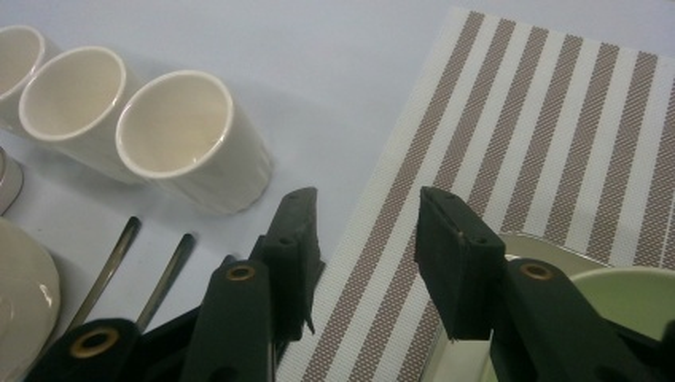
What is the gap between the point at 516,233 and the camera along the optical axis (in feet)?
0.646

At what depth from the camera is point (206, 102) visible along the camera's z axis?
0.196 m

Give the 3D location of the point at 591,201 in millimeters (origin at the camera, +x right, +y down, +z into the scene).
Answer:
(147, 5, 198)

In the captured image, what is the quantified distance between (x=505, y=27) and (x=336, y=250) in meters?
0.200

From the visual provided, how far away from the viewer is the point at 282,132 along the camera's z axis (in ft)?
0.794

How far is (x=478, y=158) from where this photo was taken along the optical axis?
0.216 meters

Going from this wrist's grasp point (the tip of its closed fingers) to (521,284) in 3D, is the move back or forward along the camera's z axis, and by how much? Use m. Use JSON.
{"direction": "back", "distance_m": 0.049}

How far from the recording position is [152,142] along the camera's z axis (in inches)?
7.60

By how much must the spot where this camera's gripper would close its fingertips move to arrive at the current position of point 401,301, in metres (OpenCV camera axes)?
(0.027, 0.055, 0.080)

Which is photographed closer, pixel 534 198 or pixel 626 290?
pixel 626 290

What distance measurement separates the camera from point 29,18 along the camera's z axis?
0.326 metres

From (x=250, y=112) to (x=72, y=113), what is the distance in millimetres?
109

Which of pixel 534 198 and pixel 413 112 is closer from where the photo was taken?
pixel 534 198

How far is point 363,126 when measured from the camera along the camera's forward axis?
23.5 centimetres

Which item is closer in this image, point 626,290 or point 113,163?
point 626,290

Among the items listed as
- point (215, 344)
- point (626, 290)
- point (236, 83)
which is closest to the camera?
point (215, 344)

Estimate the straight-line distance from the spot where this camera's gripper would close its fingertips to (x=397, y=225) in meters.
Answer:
0.100

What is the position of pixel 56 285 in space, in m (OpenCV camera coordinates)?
(-0.170, 0.057, 0.208)

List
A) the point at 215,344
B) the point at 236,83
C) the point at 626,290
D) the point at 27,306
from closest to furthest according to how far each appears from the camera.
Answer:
the point at 215,344 → the point at 626,290 → the point at 27,306 → the point at 236,83

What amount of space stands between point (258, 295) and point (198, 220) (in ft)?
0.597

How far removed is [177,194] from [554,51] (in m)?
0.260

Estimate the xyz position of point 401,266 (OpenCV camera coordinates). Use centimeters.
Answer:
(3.7, 4.3, 19.9)

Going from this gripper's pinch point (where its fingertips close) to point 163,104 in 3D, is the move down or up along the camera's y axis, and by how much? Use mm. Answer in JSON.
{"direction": "up", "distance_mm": 55}

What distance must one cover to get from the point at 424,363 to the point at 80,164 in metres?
0.272

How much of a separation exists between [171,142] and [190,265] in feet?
0.251

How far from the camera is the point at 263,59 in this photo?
10.56 inches

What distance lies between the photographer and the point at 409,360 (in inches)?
7.16
